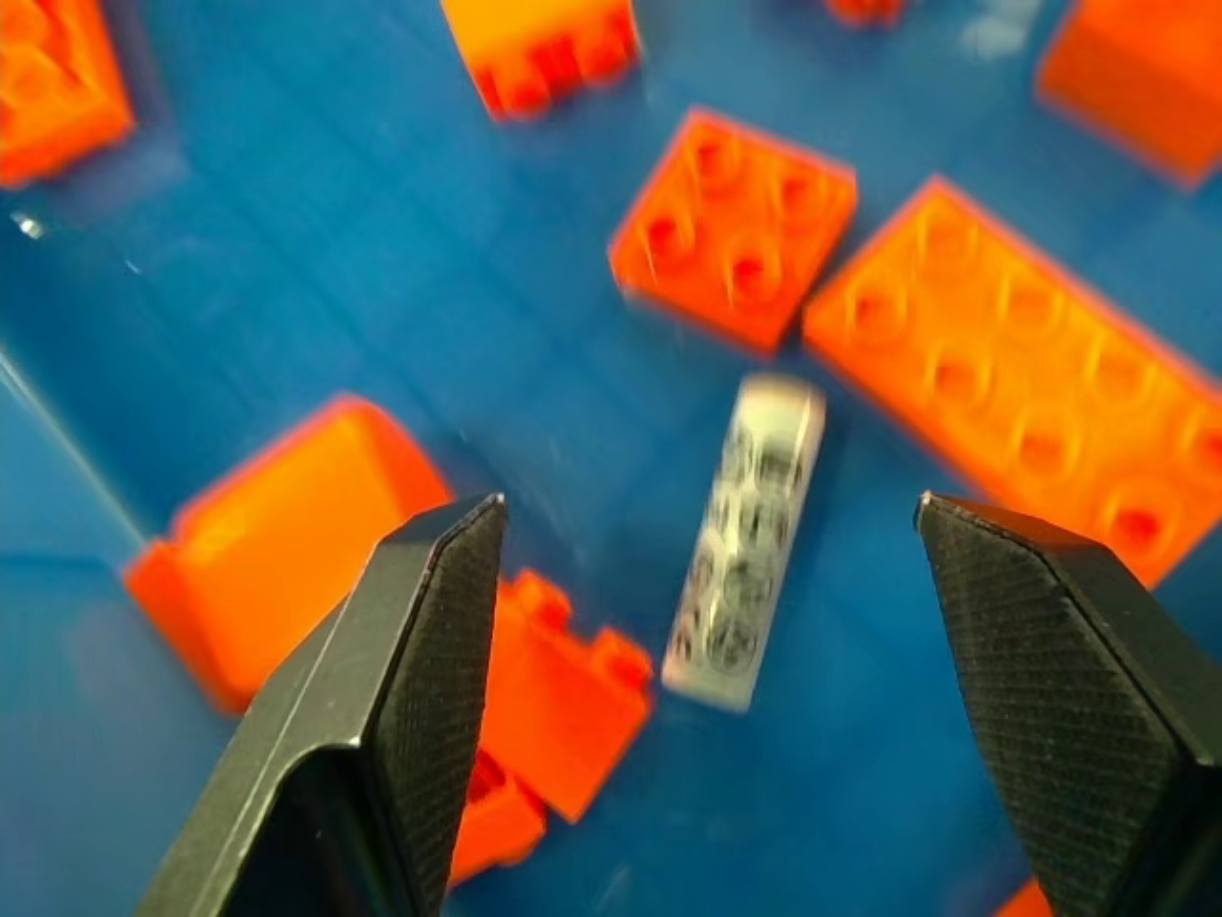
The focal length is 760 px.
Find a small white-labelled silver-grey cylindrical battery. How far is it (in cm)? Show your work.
Pixel: (745, 543)
Endpoints: (701, 700), (789, 377)
Size in pixels = sqrt((789 - 701)**2 + (700 - 377)**2) = 335 px
Physical size ~ 5.5 cm
Distance = focal length * physical size / size in pixels = 760 * 5.5 / 335 = 12.5 cm
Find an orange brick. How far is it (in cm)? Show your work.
Pixel: (728, 237)
Endpoints: (644, 189), (820, 267)
Size in pixels = sqrt((820 - 644)**2 + (267 - 189)**2) = 193 px
Physical size ~ 3.3 cm
Distance = focal length * physical size / size in pixels = 760 * 3.3 / 193 = 13.0 cm
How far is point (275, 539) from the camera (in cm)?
10.6
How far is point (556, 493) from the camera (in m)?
0.13
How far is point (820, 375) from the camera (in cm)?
12.6
